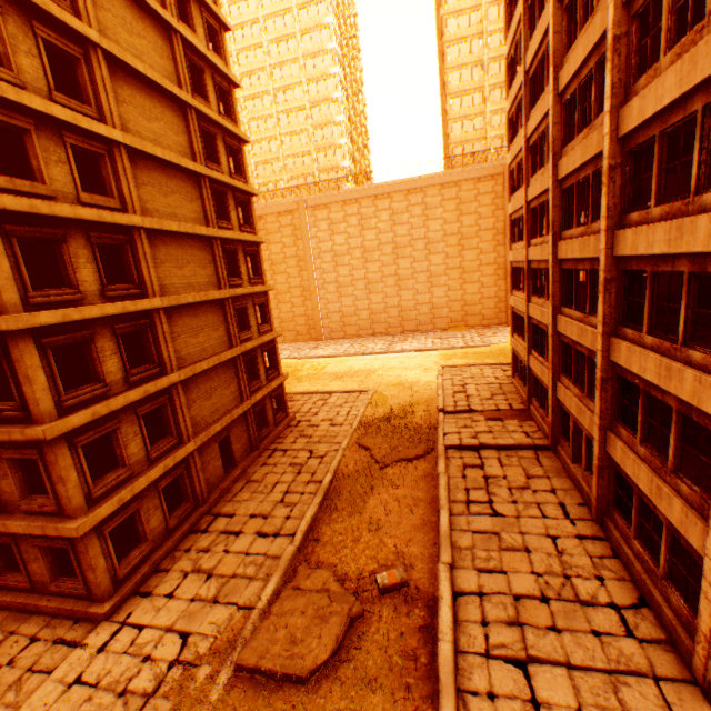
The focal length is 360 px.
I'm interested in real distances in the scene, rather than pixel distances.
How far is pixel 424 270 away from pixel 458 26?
31.9 meters

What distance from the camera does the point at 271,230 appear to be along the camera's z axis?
4781 centimetres

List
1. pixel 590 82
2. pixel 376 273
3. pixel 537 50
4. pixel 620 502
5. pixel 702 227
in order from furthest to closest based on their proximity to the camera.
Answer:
pixel 376 273 → pixel 537 50 → pixel 590 82 → pixel 620 502 → pixel 702 227

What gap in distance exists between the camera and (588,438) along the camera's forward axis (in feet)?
43.3

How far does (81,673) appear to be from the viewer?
31.7ft

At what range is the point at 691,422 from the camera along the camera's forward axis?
11188mm

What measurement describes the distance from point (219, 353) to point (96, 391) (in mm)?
6727

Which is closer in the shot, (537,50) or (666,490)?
(666,490)

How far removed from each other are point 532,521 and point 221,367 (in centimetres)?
1535

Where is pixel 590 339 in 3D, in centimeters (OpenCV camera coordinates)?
(786, -54, 1190)

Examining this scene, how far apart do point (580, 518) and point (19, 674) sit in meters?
17.7

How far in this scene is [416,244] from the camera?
4431 centimetres

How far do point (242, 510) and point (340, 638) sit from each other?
8.19m

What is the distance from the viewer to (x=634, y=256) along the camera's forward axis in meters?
9.15

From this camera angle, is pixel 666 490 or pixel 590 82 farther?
pixel 590 82

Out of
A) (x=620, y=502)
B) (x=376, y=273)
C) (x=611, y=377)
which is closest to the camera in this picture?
(x=611, y=377)

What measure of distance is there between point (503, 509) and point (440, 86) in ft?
230

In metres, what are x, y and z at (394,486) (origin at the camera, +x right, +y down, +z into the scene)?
(1.80, 5.96, 16.23)

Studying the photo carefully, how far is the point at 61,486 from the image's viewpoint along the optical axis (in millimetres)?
10602

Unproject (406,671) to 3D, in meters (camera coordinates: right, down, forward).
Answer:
(1.18, 7.35, 8.27)

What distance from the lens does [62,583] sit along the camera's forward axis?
11.7m

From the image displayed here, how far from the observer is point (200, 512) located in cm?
1559
